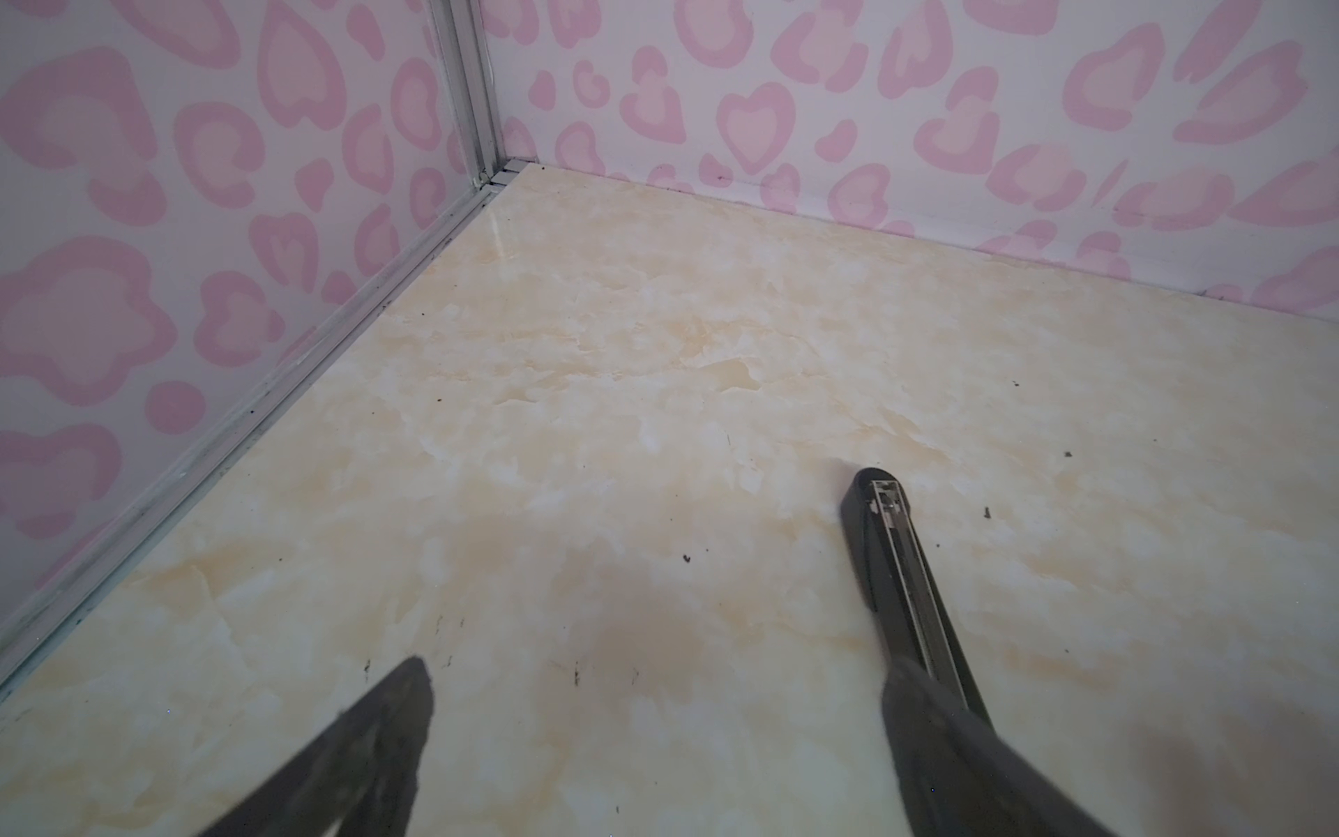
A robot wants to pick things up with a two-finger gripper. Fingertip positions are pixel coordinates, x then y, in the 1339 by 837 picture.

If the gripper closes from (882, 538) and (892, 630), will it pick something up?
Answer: No

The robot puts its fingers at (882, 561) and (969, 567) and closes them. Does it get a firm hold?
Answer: No

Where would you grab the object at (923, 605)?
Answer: [[833, 580], [937, 573]]

